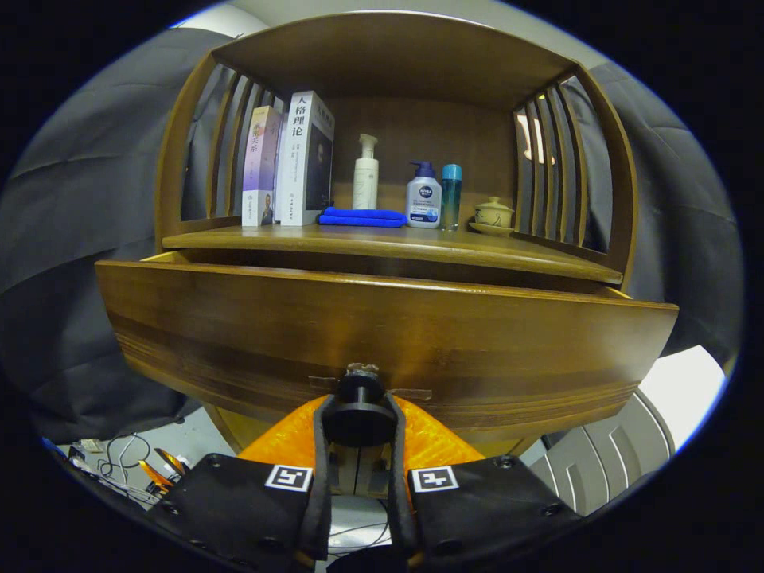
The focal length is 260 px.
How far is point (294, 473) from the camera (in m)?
0.062
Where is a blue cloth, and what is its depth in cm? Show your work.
Location: (362, 217)
Edges: (319, 215), (404, 219)
Apparent span = sqrt((404 - 319)^2 + (219 - 215)^2) = 85 px
Real span ≈ 13.0 cm
Depth = focal length * real span / apparent span = 260 * 13.0 / 85 = 39.8 cm
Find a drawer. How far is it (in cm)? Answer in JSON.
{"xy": [524, 360], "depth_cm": 13.1}
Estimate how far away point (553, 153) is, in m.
0.289
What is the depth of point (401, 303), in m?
0.127
